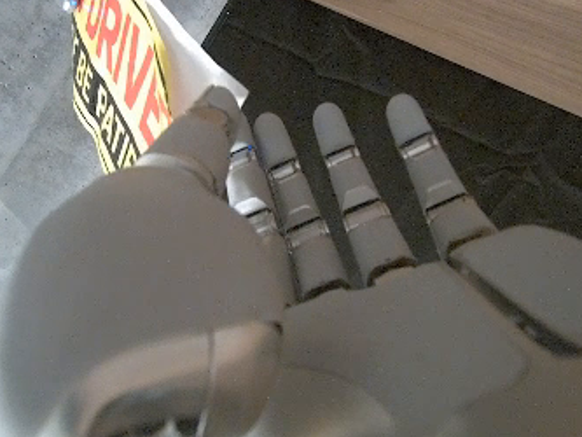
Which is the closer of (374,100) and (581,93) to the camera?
(581,93)

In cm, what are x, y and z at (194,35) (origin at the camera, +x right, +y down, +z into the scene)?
(-25.1, -43.7, 97.8)

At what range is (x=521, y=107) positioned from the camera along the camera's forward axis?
1.623 feet

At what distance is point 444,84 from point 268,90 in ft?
1.122

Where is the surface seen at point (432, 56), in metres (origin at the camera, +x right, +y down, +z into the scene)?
(0.213, -0.226, 0.588)

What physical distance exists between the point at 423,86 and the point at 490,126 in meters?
0.116

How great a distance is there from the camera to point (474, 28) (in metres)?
0.458

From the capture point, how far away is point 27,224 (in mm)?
983

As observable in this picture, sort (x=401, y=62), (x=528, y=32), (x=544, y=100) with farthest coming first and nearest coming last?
(x=401, y=62)
(x=544, y=100)
(x=528, y=32)

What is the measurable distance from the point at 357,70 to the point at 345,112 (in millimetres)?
75

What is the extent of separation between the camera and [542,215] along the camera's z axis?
446 mm

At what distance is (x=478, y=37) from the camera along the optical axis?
469mm

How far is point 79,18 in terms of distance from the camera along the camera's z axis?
0.831ft

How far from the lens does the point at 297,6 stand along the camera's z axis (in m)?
0.799

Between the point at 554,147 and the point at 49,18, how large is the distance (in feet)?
3.039

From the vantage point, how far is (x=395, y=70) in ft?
2.018

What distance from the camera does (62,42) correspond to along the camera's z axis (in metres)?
0.814

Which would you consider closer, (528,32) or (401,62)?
(528,32)

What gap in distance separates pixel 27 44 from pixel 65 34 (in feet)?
0.256

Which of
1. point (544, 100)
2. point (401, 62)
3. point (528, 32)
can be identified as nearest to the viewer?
point (528, 32)

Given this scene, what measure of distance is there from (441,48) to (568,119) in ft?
0.596

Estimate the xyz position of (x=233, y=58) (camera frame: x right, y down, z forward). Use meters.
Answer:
(-0.134, -0.338, 0.869)
